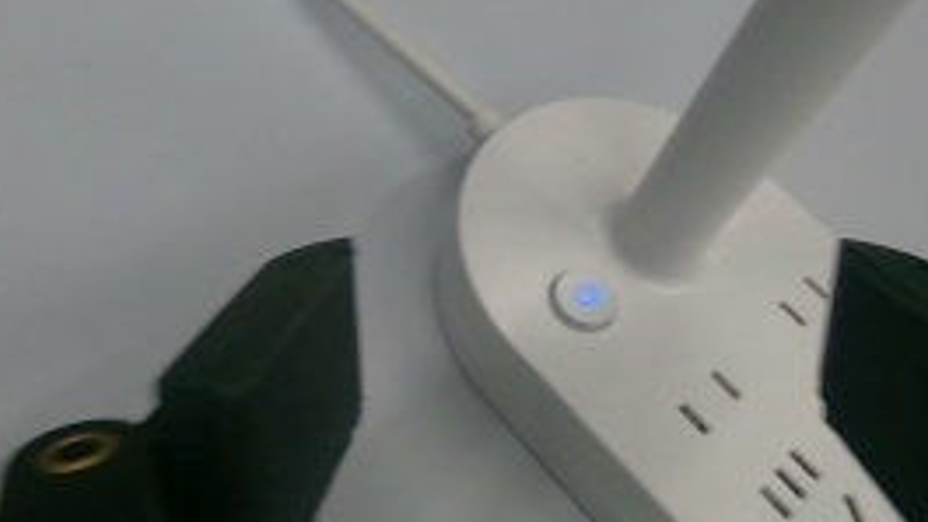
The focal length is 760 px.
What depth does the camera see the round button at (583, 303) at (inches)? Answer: around 6.8 inches
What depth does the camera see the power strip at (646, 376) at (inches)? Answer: around 6.7 inches
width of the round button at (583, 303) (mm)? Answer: around 16 millimetres
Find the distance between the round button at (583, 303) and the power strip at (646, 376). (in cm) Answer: around 2.2 centimetres
